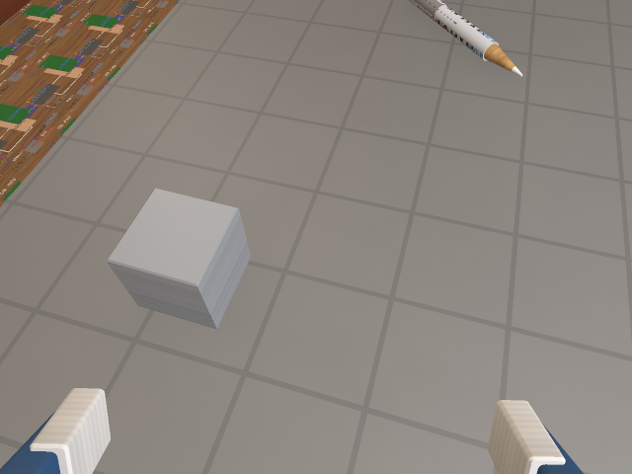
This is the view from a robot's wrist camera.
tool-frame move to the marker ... 0.094 m right, then 0.091 m up, then 0.227 m forward
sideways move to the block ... 0.043 m left
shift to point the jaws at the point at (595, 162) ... 0.142 m right, then 0.027 m up
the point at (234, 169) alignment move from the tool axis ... 0.037 m left, then 0.023 m up
